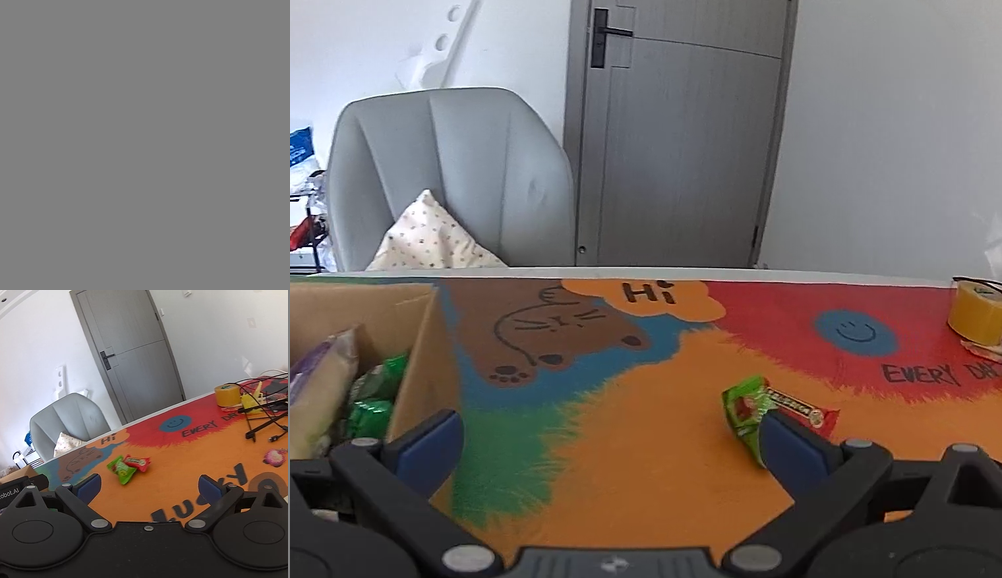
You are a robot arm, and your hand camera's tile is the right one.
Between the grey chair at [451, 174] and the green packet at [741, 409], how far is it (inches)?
29.3 in

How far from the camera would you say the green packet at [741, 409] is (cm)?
31.3 cm

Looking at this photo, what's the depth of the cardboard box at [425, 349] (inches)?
8.8 in

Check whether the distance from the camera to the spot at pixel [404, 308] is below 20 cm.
no

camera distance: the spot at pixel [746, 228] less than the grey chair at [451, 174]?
no

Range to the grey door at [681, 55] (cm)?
171.5 cm

